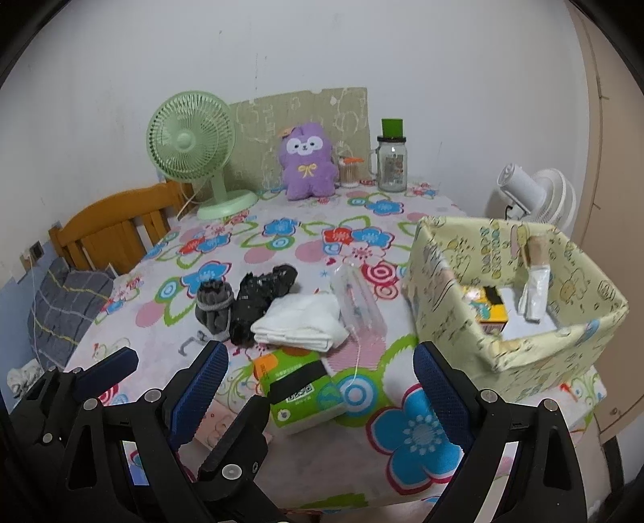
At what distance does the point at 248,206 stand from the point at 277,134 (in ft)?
0.759

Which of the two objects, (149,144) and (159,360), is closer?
(159,360)

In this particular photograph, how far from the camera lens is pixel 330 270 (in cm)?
33.4

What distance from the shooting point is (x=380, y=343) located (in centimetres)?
23.0

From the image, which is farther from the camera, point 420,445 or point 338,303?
point 338,303

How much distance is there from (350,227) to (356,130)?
0.369 meters

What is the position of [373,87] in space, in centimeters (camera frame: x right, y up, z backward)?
(14.7, 52.0, -53.0)

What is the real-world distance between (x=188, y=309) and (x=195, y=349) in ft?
0.256

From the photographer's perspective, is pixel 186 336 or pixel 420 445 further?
pixel 186 336

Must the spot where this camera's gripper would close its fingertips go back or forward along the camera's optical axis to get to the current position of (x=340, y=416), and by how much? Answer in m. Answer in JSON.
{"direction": "forward", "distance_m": 0.045}

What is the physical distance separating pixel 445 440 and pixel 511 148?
921 mm

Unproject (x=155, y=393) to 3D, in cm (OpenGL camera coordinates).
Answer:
(-5.8, -4.2, -6.6)

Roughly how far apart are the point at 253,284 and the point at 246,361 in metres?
0.081

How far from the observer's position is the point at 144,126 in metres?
0.541

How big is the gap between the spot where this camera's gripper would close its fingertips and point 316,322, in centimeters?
7.4

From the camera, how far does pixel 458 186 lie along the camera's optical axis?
0.691 meters

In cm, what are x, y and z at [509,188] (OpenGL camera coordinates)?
(55.6, 25.6, -53.7)

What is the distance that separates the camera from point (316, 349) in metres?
0.202

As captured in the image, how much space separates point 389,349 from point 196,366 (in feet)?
0.595

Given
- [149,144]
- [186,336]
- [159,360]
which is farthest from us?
[149,144]

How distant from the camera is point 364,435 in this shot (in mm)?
159

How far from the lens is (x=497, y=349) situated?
3.76 inches

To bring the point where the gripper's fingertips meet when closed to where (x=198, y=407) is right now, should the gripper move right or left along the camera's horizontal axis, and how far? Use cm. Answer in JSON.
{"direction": "left", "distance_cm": 4.7}

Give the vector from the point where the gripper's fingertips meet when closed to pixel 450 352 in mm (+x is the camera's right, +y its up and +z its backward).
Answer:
(78, -10, -1)

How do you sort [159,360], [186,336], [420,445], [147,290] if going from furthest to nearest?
1. [147,290]
2. [186,336]
3. [159,360]
4. [420,445]

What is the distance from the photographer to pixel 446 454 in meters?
0.131

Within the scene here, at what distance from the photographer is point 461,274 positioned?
239 millimetres
